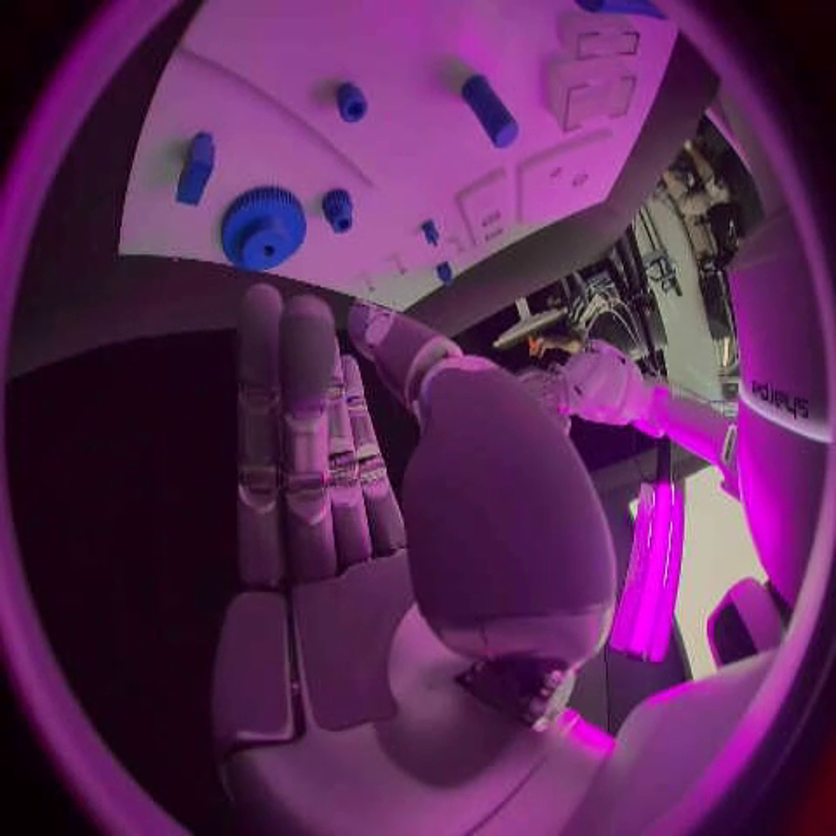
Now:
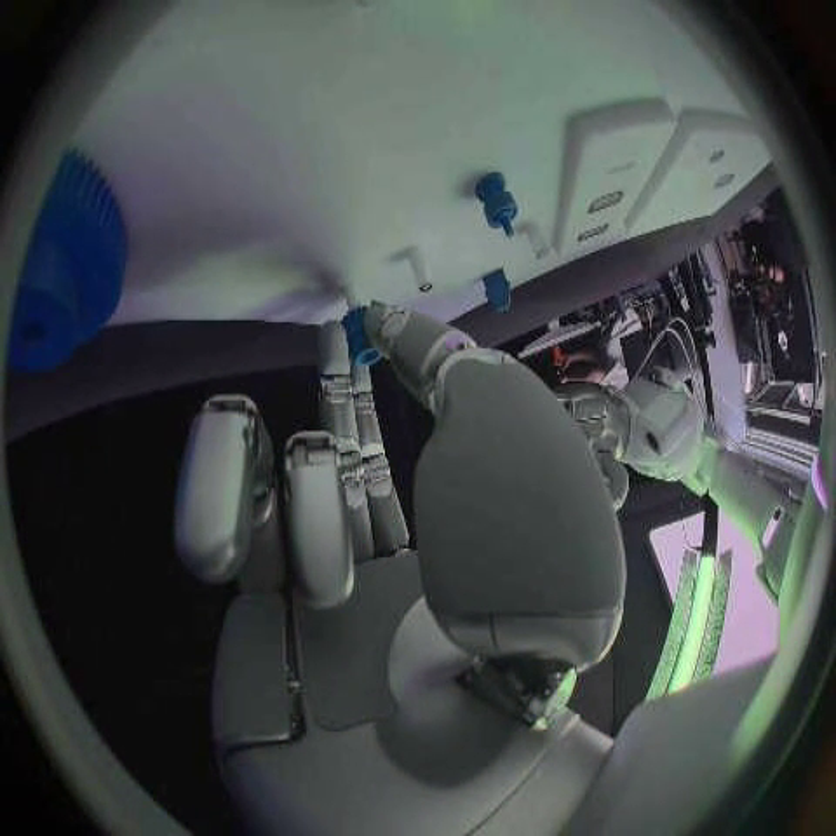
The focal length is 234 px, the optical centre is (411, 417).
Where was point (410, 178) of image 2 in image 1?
[393, 228]
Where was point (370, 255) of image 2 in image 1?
[375, 258]
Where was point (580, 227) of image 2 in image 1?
[484, 233]
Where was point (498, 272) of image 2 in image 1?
[445, 264]
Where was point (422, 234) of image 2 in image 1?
[399, 248]
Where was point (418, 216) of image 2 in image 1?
[397, 241]
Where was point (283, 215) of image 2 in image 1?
[346, 241]
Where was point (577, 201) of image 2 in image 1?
[473, 221]
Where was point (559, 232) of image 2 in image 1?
[472, 238]
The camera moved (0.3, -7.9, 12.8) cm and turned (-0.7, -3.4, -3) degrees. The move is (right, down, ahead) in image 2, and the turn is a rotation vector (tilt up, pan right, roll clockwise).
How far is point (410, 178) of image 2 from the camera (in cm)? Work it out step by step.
In image 1: (393, 228)
Lens distortion: too large to triangulate
Depth by eye ≈ 6.9 cm
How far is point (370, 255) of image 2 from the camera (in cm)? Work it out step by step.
In image 1: (375, 258)
Lens distortion: too large to triangulate
Depth by eye ≈ 10.4 cm
